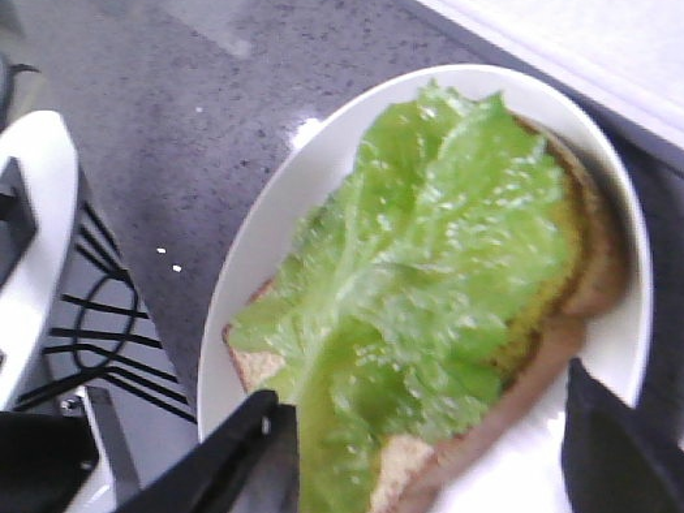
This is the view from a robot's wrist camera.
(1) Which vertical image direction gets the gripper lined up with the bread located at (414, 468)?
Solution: down
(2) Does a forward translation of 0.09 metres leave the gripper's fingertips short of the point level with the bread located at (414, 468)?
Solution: no
